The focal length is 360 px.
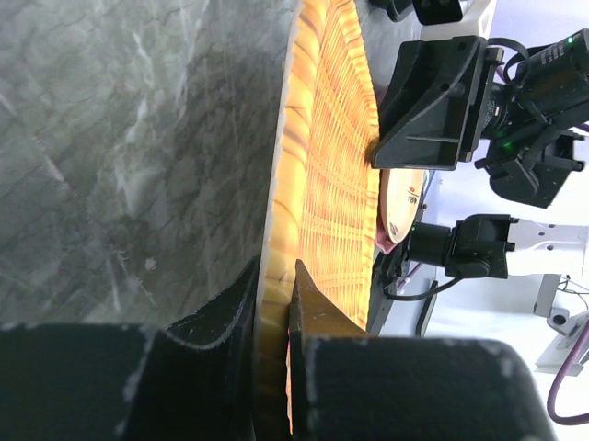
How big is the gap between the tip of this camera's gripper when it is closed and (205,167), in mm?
66

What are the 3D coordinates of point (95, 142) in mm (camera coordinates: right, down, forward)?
(-72, -29, 129)

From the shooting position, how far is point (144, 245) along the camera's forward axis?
156mm

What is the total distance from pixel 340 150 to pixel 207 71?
0.09 meters

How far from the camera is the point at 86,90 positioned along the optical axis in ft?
0.41

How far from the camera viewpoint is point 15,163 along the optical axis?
0.358ft

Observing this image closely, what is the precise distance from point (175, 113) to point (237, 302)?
10.1 cm

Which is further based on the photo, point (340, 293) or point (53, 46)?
point (340, 293)

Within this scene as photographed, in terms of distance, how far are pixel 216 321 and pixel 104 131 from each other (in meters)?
0.09

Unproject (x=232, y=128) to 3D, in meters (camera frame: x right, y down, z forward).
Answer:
(-0.032, -0.050, 0.190)

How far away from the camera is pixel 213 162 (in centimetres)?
18.3

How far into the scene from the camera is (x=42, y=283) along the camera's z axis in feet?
0.40

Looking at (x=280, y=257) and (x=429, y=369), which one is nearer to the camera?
(x=429, y=369)

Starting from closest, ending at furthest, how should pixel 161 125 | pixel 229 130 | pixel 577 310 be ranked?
pixel 161 125, pixel 229 130, pixel 577 310

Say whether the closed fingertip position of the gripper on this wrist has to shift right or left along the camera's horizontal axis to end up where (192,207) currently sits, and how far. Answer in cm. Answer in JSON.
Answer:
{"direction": "left", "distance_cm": 4.3}

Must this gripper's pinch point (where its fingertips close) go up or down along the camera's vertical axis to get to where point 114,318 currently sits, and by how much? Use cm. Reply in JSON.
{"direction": "down", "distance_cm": 2.2}

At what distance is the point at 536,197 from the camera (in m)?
0.37

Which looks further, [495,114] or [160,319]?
[495,114]

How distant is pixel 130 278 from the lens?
0.498 feet

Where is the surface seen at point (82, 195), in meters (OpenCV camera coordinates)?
(-0.076, -0.010, 0.128)

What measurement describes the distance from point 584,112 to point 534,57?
6.4cm

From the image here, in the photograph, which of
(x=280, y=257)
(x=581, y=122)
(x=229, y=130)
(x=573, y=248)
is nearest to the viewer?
(x=280, y=257)

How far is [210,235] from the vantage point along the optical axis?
0.625 feet

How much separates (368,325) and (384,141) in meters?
0.29

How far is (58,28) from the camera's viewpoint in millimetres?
113

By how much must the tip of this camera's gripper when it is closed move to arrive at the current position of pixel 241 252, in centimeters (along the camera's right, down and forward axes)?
(-2.5, 0.0, 6.7)

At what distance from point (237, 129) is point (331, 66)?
0.06m
